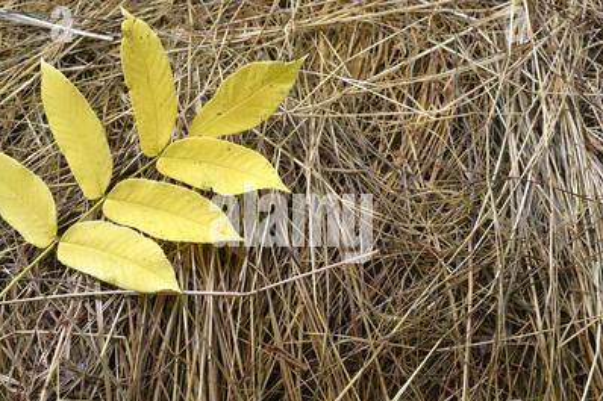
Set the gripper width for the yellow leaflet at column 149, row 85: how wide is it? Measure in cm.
3.0 cm

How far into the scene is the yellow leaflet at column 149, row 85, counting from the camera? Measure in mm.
708 mm

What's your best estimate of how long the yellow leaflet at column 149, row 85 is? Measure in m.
0.092 m

